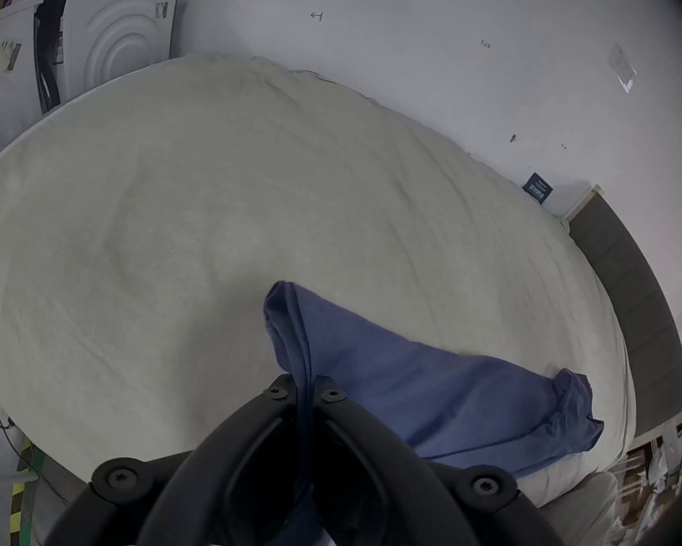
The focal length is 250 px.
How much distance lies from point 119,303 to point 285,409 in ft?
0.647

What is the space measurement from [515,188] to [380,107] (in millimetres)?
706

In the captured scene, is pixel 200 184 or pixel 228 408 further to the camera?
pixel 200 184

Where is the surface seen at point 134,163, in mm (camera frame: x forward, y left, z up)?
(249, 279, 150)

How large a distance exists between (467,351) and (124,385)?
14.27 inches

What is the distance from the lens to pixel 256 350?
0.202 metres

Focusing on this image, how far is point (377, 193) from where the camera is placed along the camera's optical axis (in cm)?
39.6

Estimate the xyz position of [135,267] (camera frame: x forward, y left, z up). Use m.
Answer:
(0.190, 0.194, 0.004)

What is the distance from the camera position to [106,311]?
157 millimetres

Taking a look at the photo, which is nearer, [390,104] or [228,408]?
[228,408]

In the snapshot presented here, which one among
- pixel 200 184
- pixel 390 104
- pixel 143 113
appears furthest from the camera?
pixel 390 104

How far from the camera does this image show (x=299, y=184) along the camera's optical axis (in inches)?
13.35

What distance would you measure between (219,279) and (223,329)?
1.96 inches

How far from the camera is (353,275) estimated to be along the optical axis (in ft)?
0.944

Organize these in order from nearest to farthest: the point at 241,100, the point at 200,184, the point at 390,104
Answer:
the point at 200,184 < the point at 241,100 < the point at 390,104

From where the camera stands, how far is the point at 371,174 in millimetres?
426

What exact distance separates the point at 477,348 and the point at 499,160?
1099 millimetres

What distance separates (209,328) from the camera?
0.640ft

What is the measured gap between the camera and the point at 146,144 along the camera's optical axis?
0.904 feet

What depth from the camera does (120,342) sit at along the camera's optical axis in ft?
0.500

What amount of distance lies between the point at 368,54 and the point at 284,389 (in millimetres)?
1127

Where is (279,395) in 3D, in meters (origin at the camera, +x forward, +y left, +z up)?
(0.089, 0.022, -0.047)

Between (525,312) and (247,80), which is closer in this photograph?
(525,312)
